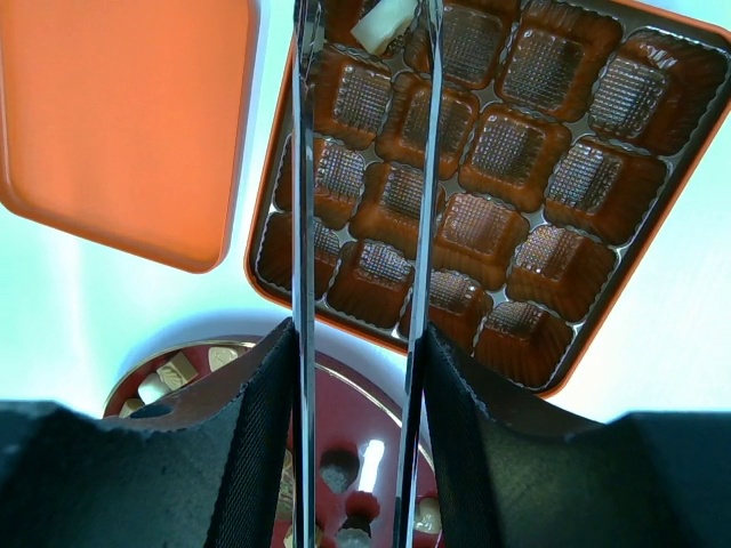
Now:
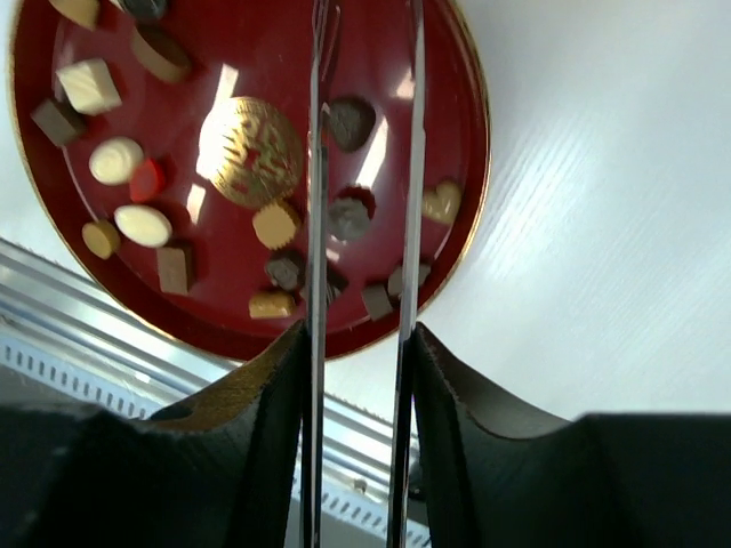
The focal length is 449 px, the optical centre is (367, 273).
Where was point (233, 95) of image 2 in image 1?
hidden
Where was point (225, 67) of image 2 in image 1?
hidden
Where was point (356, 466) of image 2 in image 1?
out of view
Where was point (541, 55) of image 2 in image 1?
hidden
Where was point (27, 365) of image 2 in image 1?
out of view
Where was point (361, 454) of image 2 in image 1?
out of view
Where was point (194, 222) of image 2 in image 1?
hidden
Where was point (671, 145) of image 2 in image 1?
hidden
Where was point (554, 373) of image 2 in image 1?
out of view
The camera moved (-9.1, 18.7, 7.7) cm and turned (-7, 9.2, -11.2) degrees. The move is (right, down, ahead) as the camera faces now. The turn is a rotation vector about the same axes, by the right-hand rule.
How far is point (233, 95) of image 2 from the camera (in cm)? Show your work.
In image 1: hidden, so can't triangulate
Depth ≈ 27.8 cm
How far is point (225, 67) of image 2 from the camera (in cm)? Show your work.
In image 1: hidden, so can't triangulate
Depth ≈ 27.2 cm
